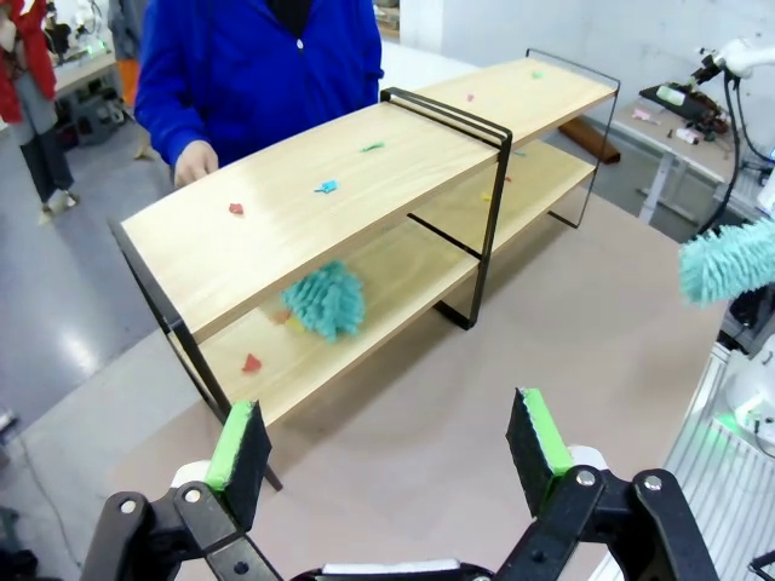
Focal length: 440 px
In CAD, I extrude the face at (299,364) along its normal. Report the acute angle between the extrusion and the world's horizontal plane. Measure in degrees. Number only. 90
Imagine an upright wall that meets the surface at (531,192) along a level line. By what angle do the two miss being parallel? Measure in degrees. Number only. 89
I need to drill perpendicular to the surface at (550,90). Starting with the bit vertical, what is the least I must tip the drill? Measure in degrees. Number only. 1
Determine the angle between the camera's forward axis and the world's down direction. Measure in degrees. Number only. 43
